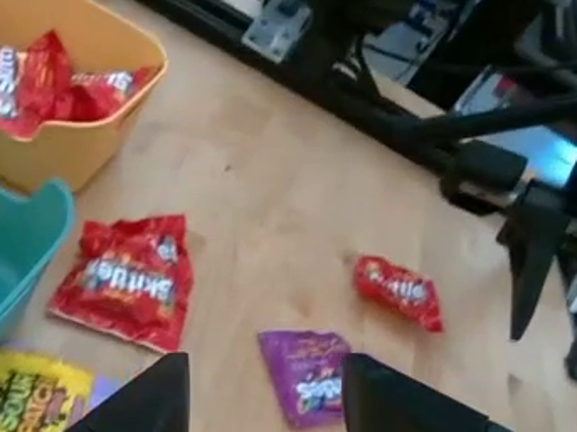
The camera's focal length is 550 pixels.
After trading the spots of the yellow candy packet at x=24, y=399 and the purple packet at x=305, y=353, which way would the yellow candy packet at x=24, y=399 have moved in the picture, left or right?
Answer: right
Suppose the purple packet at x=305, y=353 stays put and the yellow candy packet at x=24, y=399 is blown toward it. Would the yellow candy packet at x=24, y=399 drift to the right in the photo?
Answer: yes
